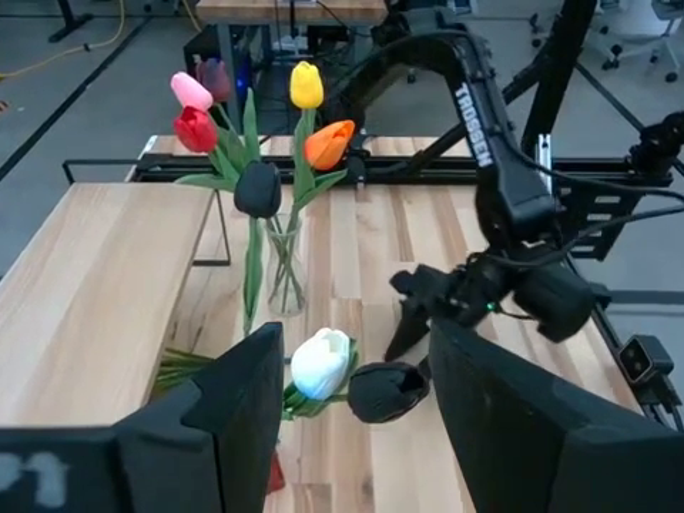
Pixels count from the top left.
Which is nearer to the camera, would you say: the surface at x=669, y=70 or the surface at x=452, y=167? The surface at x=452, y=167.
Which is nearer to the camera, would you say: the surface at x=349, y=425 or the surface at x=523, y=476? The surface at x=523, y=476.
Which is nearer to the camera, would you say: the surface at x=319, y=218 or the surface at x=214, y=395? The surface at x=214, y=395.
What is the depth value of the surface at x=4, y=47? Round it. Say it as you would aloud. Three hundred seventy-five centimetres.
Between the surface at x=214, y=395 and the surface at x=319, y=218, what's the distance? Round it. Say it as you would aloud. Seventy-seven centimetres.
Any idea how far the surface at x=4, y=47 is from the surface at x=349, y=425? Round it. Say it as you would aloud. Four hundred seventy-four centimetres.
